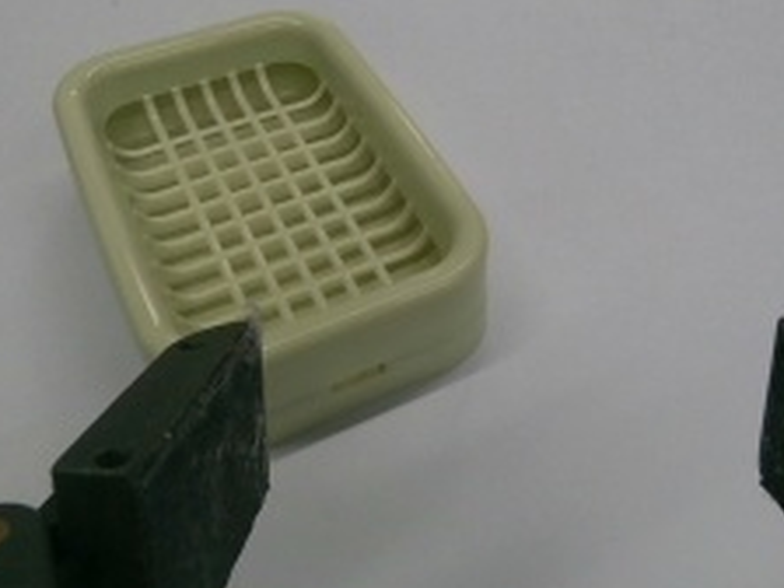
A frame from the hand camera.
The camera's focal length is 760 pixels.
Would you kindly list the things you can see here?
A pale green soap dish and dark gripper fingers
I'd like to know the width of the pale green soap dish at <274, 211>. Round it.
8 cm.
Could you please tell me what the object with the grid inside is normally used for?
Holding and draining soap
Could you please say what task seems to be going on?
The gripper seems to be approaching the object on the pale surface, perhaps to pick it up.
